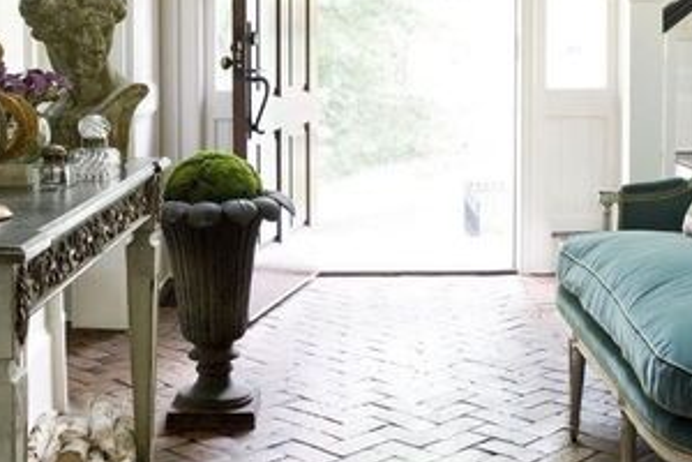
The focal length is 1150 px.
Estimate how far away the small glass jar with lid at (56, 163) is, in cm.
252.5
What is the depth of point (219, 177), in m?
3.58
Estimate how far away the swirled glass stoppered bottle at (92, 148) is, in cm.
269.1
